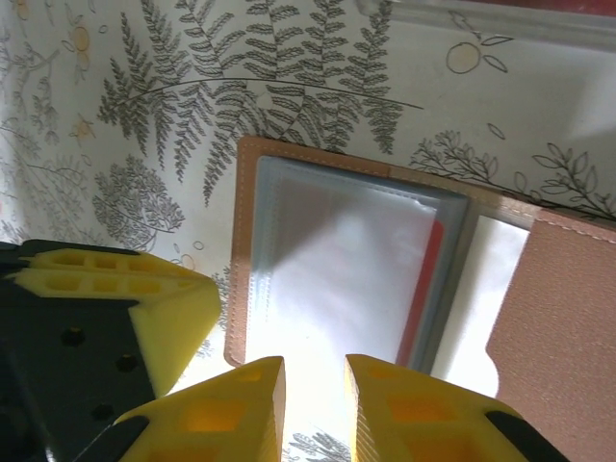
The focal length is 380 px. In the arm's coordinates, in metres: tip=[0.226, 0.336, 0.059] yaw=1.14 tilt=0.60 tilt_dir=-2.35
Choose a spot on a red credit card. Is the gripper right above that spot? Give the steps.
Red credit card: pixel (423, 277)
Spot straight below the gripper: (367, 322)
Error right in the image ≈ 0.017 m
Error up in the image ≈ 0.018 m
Image right, in the arm's axes = (cos(yaw), sin(yaw)) = (cos(1.14), sin(1.14)) = (0.418, 0.909)
Image up, in the arm's axes = (-sin(yaw), cos(yaw)) = (-0.909, 0.418)
Move = error right * image right + error up * image up = 0.017 * (0.418, 0.909) + 0.018 * (-0.909, 0.418) = (-0.009, 0.023) m
Goal = tip + move = (0.226, 0.336) + (-0.009, 0.023) = (0.217, 0.359) m
Distance to move = sqrt((-0.009)^2 + 0.023^2) = 0.025 m
Lined up (within 0.02 m)? 0.025 >= 0.02, so no
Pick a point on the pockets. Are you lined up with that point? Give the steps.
Pockets: pixel (337, 269)
Spot straight below the gripper: (367, 322)
Error right in the image ≈ -0.011 m
Error up in the image ≈ 0.016 m
Image right, in the arm's axes = (cos(yaw), sin(yaw)) = (cos(1.14), sin(1.14)) = (0.418, 0.909)
Image up, in the arm's axes = (-sin(yaw), cos(yaw)) = (-0.909, 0.418)
Move = error right * image right + error up * image up = -0.011 * (0.418, 0.909) + 0.016 * (-0.909, 0.418) = (-0.019, -0.003) m
Goal = tip + move = (0.226, 0.336) + (-0.019, -0.003) = (0.207, 0.333) m
Distance to move = sqrt((-0.019)^2 + (-0.003)^2) = 0.019 m
Lined up (within 0.02 m)? 0.019 < 0.02, so yes
